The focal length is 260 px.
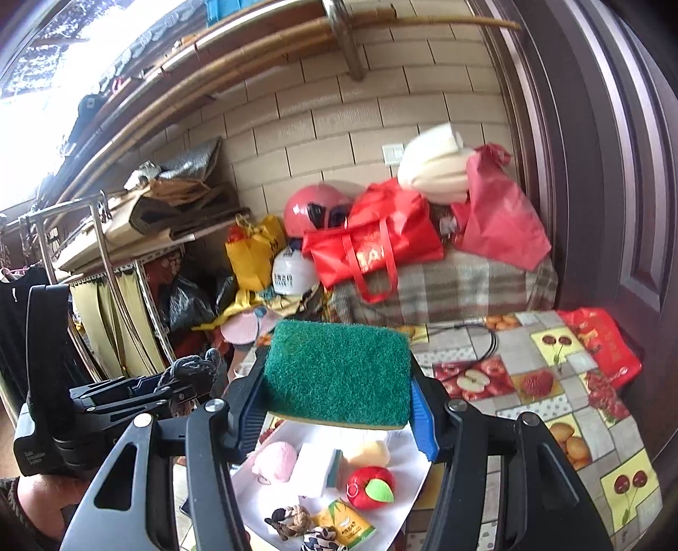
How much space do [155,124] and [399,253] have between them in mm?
1026

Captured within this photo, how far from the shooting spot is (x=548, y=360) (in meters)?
0.417

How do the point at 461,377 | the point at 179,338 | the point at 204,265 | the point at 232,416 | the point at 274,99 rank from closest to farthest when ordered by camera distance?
the point at 232,416, the point at 461,377, the point at 274,99, the point at 179,338, the point at 204,265

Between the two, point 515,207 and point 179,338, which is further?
point 179,338

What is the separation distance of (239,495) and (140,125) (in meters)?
1.172

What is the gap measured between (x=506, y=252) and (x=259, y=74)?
4.045ft

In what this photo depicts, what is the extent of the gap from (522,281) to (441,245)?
280mm

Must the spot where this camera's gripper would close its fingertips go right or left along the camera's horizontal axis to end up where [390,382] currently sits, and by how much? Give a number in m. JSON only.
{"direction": "right", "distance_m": 0.020}

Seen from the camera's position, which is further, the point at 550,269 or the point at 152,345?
the point at 152,345

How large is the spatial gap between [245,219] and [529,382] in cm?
111.3

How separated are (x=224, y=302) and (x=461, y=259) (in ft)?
2.883

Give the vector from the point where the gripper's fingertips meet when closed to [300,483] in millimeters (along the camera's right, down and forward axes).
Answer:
(-51, 236, 155)

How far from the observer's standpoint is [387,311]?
2.663 ft

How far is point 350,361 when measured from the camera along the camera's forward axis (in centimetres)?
10.2

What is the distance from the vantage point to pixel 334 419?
9.0 cm

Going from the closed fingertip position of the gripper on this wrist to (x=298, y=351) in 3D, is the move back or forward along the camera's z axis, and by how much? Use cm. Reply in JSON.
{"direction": "back", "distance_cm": 2.4}

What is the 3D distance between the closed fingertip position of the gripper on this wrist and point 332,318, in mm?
743

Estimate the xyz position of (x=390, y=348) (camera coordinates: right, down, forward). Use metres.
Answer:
(0.022, 0.025, 0.104)

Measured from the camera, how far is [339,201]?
34.35 inches

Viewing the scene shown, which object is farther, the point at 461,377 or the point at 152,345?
the point at 152,345

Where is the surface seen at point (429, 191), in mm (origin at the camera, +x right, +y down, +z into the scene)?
(293, -298, 747)

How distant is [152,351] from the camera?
0.934m

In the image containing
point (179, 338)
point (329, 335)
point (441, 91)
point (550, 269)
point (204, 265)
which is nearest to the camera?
point (329, 335)

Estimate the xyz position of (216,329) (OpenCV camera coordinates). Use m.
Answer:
(-0.543, 0.193, 1.082)

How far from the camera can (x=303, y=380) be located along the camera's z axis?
0.098m

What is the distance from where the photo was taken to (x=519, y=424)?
0.197 ft

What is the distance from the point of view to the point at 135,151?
111.0 centimetres
